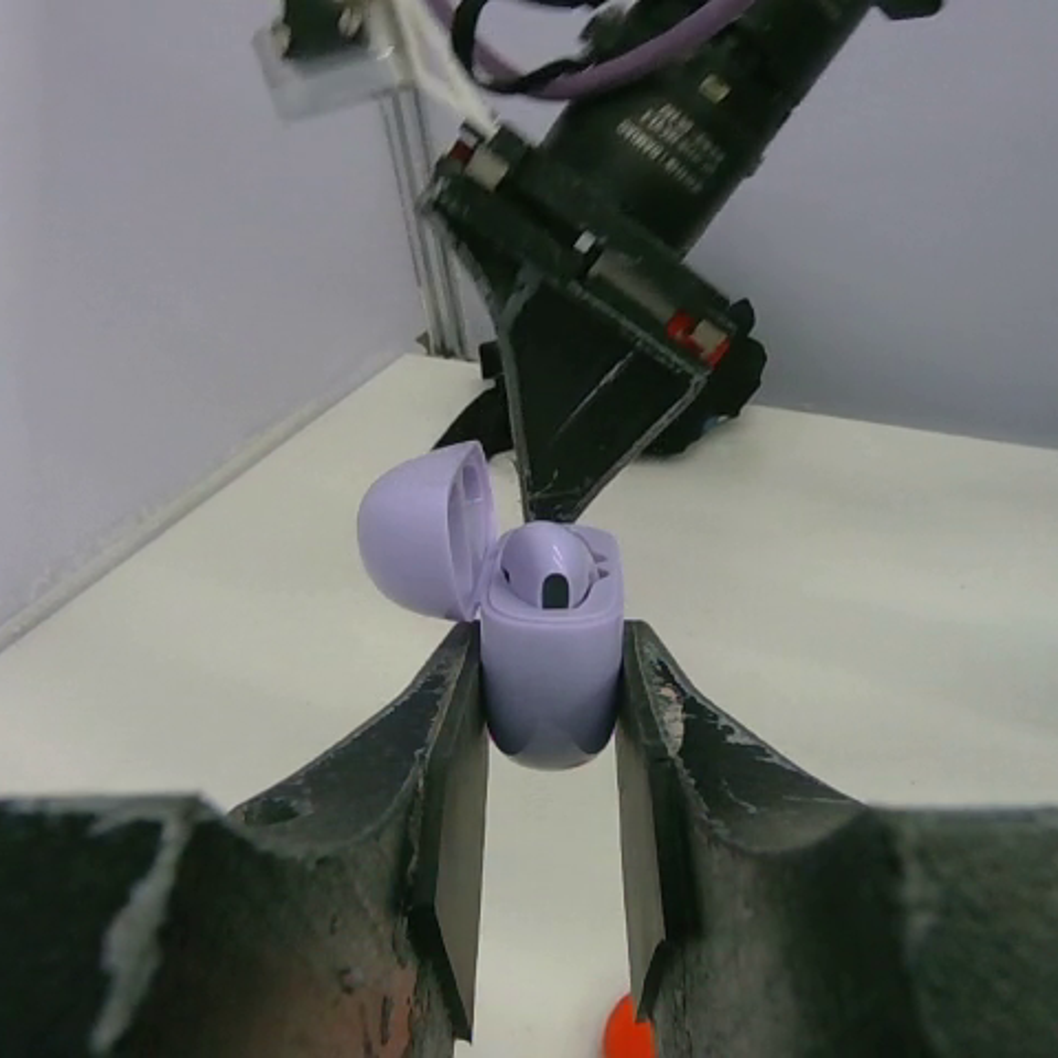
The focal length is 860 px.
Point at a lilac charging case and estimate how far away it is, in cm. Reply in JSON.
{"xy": [541, 585], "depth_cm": 11.6}
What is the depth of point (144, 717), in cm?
54.1
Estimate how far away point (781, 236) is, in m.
0.749
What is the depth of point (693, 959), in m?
0.068
